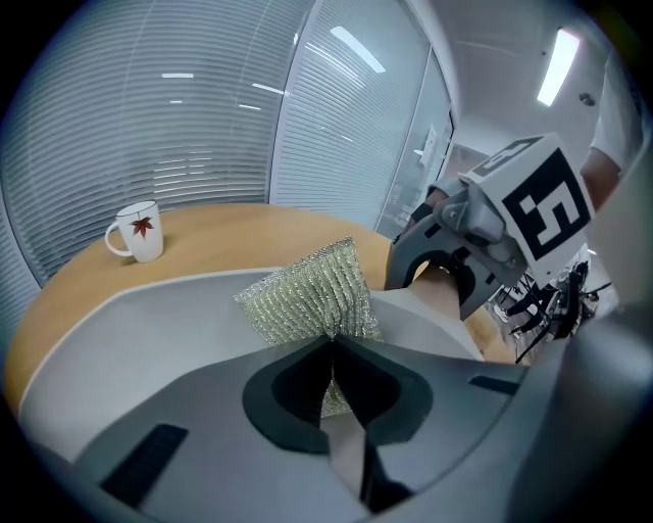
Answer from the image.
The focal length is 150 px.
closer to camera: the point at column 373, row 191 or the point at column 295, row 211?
The point at column 295, row 211.
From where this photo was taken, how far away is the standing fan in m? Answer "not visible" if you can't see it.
not visible
